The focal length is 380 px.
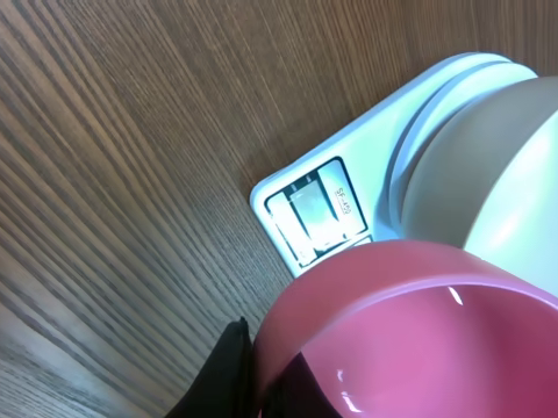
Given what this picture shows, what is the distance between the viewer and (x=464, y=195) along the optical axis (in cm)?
19.0

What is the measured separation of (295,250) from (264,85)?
0.108 m

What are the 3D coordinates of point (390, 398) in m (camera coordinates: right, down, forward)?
(0.032, 0.055, 0.110)

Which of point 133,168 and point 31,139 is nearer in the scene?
point 31,139

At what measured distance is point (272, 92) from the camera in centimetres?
22.0

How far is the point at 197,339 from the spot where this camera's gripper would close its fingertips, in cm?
19.8

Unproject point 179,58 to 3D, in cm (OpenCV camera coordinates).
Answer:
(-5.1, -7.7, 19.0)

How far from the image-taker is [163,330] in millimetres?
257

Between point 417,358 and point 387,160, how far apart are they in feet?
0.525

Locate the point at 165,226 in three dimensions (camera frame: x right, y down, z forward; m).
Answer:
(-0.069, 0.011, 0.225)

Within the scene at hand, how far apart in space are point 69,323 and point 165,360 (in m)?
0.077

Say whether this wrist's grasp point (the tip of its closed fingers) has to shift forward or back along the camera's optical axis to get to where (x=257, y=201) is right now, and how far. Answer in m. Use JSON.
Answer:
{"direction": "forward", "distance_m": 0.133}

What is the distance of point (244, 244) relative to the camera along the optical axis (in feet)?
0.843

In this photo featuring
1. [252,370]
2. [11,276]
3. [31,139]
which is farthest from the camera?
[11,276]

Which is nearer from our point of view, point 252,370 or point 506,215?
point 252,370

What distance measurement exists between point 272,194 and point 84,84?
0.116 metres

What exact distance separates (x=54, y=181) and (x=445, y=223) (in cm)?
20.5

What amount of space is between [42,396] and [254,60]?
252mm

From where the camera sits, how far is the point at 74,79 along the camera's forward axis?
0.567ft

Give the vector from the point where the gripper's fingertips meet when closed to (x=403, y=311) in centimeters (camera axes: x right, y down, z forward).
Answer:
(4.0, -0.6, 1.0)

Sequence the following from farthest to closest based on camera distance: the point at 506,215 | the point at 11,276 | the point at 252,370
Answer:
1. the point at 506,215
2. the point at 11,276
3. the point at 252,370

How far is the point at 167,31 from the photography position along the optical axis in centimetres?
18.2

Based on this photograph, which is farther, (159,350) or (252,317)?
(252,317)

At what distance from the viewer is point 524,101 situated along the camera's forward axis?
0.185m

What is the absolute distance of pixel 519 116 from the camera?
7.07 inches

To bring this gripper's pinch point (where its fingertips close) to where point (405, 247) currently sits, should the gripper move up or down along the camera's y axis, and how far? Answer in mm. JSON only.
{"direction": "up", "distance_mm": 25}

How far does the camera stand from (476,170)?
187mm
